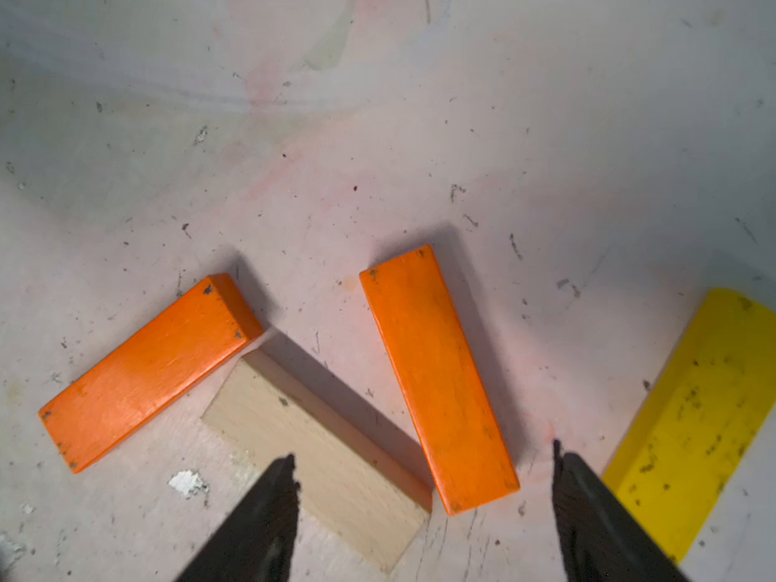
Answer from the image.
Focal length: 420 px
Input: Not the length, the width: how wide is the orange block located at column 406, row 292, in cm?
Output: Something like 2.8 centimetres.
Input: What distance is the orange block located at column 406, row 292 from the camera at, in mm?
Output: That's 155 millimetres.
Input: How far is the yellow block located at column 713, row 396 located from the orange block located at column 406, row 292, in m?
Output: That's roughly 0.112 metres.
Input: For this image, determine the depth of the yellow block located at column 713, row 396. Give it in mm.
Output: I'd say 146 millimetres.
